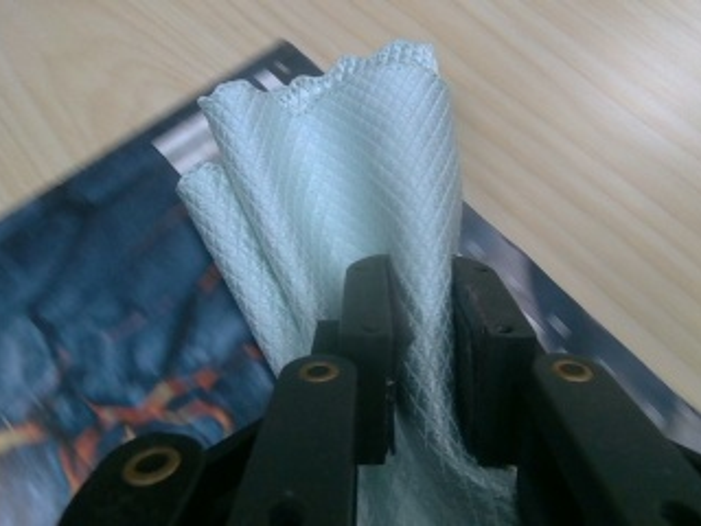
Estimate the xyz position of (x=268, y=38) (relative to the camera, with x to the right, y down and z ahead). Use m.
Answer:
(-0.027, -0.075, 0.160)

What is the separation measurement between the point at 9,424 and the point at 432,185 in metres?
0.106

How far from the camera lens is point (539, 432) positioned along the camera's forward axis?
0.216 ft

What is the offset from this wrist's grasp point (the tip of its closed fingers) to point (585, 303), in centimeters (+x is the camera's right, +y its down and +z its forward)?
(5.0, 0.5, 1.5)

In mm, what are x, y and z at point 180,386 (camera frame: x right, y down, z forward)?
(-39, 29, 111)

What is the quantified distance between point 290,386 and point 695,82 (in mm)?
174

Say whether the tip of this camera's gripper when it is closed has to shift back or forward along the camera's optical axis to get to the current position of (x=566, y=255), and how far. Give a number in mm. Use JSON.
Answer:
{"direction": "forward", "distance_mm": 20}

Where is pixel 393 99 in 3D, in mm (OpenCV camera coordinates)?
(9, -34, 98)

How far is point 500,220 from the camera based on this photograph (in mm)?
136

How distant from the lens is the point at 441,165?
9.6 cm

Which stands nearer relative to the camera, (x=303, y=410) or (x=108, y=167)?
(x=303, y=410)

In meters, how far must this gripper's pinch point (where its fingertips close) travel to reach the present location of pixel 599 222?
0.066

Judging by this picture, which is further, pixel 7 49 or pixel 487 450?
pixel 7 49

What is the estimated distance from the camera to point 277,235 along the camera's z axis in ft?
0.321

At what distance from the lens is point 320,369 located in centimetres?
7.0

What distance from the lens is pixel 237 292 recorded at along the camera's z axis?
0.335 ft

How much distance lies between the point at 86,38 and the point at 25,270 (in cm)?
8.5

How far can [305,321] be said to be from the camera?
0.095 metres

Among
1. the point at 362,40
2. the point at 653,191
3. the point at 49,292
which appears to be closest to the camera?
the point at 49,292

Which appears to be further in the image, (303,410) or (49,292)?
(49,292)

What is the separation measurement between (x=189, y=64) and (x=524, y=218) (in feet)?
0.382

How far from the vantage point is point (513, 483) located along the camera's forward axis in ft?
0.250

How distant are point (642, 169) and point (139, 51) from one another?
16.5cm

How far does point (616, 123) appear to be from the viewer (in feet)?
0.488

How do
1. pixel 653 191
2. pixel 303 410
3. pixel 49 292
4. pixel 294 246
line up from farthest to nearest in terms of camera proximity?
1. pixel 653 191
2. pixel 49 292
3. pixel 294 246
4. pixel 303 410

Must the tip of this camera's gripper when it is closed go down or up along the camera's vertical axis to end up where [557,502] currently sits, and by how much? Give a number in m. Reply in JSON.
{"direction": "down", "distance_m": 0.025}

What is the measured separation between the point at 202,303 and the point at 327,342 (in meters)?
0.050
